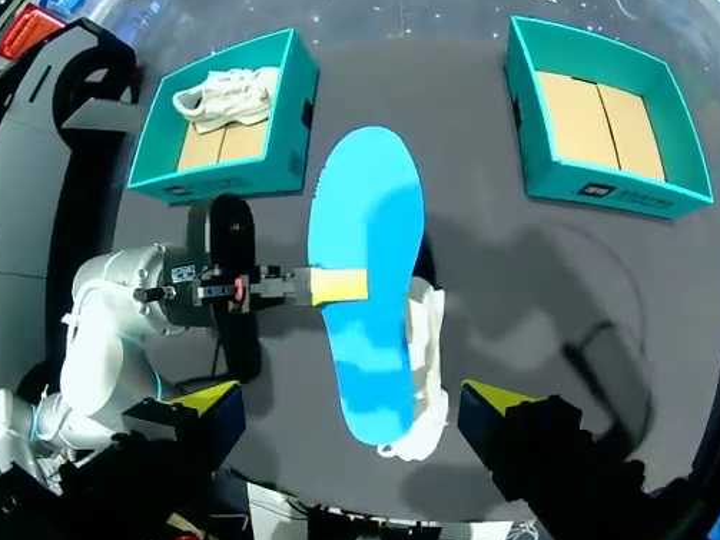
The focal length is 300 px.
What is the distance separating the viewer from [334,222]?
0.227m

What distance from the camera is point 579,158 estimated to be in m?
0.414

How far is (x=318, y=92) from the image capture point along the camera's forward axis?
0.557 meters

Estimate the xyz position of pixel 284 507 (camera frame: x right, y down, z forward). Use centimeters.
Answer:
(-23.2, 74.8, 71.8)

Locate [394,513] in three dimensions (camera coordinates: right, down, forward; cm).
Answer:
(7.2, 46.7, 44.3)

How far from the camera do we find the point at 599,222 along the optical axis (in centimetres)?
40.9

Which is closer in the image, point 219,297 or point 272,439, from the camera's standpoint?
point 219,297

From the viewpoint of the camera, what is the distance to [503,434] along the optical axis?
72 millimetres

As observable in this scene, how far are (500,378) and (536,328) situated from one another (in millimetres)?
100

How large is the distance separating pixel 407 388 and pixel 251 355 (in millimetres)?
408

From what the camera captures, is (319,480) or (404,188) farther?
(319,480)

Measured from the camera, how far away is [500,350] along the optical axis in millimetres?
439

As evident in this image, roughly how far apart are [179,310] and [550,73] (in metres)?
0.728

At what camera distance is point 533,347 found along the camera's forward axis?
0.425 metres

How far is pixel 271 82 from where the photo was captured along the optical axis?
1.642 ft

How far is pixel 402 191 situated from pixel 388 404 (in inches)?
6.48

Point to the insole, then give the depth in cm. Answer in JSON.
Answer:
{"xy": [391, 252], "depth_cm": 21.7}

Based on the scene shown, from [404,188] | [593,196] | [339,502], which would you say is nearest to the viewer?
[404,188]
